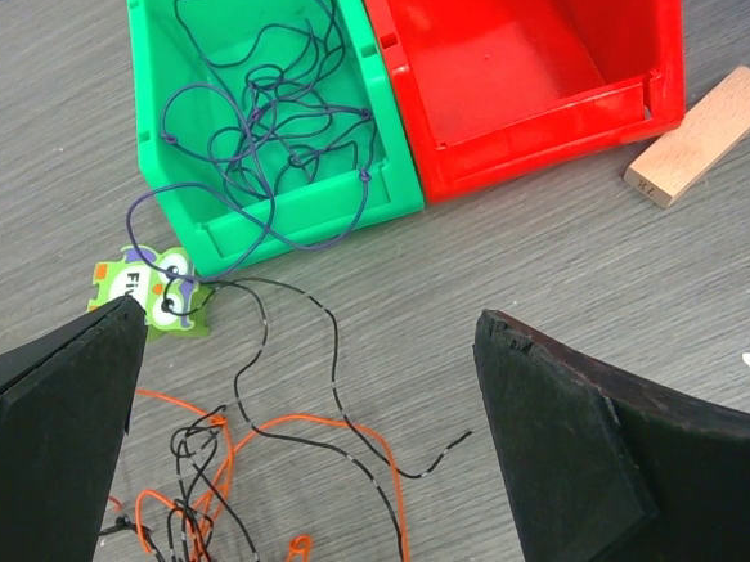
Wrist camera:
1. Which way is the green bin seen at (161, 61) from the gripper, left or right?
left
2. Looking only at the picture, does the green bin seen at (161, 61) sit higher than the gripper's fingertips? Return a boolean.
true
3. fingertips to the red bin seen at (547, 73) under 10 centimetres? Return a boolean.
false
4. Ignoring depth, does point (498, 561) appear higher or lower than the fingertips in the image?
lower
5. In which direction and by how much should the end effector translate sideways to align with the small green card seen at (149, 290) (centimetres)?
left by 9.0
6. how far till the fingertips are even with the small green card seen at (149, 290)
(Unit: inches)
3.9
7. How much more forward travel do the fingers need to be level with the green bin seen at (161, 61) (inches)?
7.4
